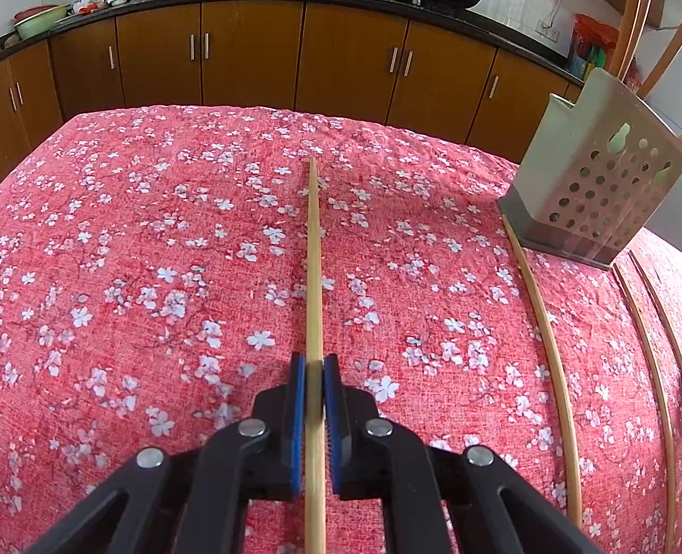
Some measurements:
Operator: how far away is the wooden chopstick near x=314, y=268 from the red floral tablecloth near x=127, y=284
Robot: 3.7 in.
Operator: If I'm looking through this camera, how far away is the wooden chopstick near x=314, y=268?
Robot: 6.2 in.
Operator: What depth does the camera see the red floral tablecloth near x=127, y=284 at?
Robot: 5.3 in.
Operator: For this image, is the surface at x=419, y=16 less than 19 in away from the camera?
Robot: Nope.
Operator: Is distance camera to the surface at x=56, y=438 smaller than 7.4 in?
Robot: Yep.
Operator: Report the point-to-point distance between the surface at x=68, y=151 and the surface at x=317, y=139.
Robot: 9.1 in.
Operator: Can you tell how far the surface at x=324, y=469 is from the camera?
Robot: 4.0 in.
